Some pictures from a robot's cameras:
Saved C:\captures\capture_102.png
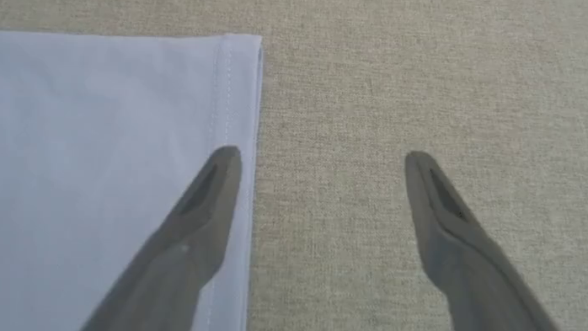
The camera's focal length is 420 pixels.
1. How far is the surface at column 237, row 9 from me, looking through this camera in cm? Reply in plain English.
The surface at column 237, row 9 lies at roughly 21.0 centimetres from the camera.
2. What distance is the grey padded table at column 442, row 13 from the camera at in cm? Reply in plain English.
The camera sees the grey padded table at column 442, row 13 at a depth of 21.8 centimetres.
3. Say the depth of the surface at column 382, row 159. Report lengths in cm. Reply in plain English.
The surface at column 382, row 159 appears at a camera distance of 18.4 centimetres.
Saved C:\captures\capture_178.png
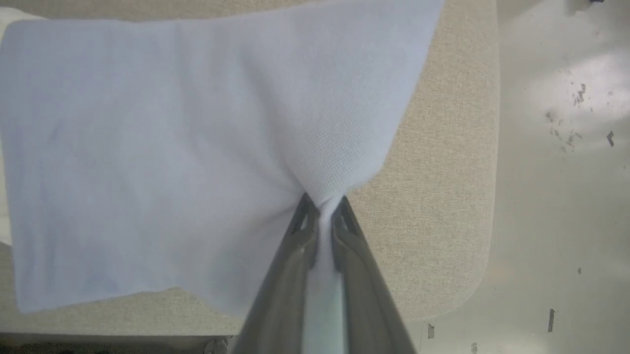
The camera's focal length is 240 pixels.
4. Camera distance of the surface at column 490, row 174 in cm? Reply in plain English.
The camera's distance to the surface at column 490, row 174 comes out to 24.2 centimetres.
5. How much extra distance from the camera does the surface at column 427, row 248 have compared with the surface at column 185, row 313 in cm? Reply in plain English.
Behind the surface at column 185, row 313, at a greater camera distance, sits the surface at column 427, row 248, by 4.8 centimetres.
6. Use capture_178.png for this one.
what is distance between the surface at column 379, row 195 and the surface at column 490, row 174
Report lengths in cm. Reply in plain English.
Measured point to point, the surface at column 379, row 195 and the surface at column 490, row 174 are 12.4 centimetres apart.
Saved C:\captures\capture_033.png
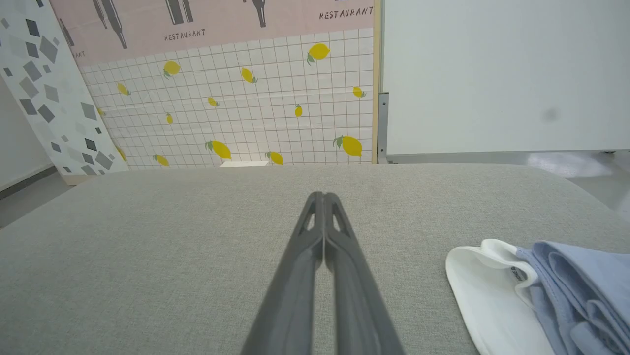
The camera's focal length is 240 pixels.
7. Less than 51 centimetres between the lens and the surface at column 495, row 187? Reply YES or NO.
YES
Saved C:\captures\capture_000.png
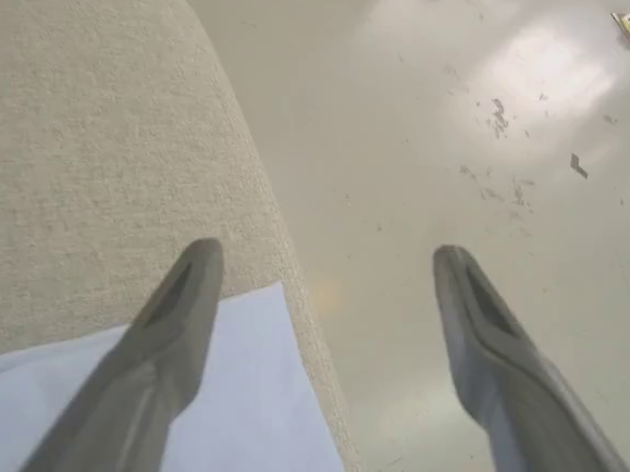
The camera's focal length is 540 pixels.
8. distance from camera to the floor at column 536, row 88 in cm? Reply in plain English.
The floor at column 536, row 88 appears at a camera distance of 113.0 centimetres.
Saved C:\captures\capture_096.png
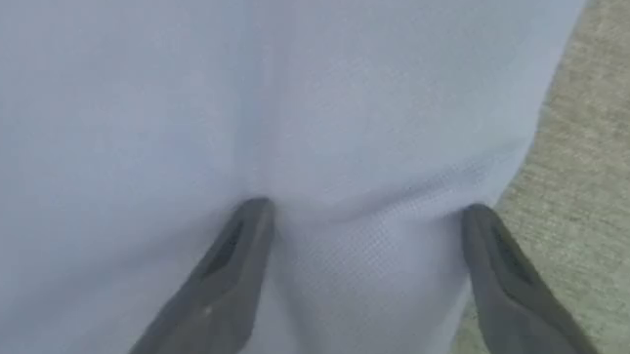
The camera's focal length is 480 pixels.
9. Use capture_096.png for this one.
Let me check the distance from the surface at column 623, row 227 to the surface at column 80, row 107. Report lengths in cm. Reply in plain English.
The real-world distance between the surface at column 623, row 227 and the surface at column 80, row 107 is approximately 12.2 centimetres.
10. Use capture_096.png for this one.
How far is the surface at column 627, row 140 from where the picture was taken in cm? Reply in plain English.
Measured from the camera, the surface at column 627, row 140 is 9.3 centimetres away.
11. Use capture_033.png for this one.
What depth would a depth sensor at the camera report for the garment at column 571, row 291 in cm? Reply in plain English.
The depth of the garment at column 571, row 291 is 18.5 centimetres.
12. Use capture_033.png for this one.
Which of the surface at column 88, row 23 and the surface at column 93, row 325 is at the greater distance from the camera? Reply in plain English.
Ranking the surface at column 88, row 23 and the surface at column 93, row 325 by depth, the farther comes out as the surface at column 88, row 23.
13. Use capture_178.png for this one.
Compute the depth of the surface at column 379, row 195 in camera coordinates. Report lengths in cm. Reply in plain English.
The estimated depth of the surface at column 379, row 195 from the camera is 21.2 centimetres.
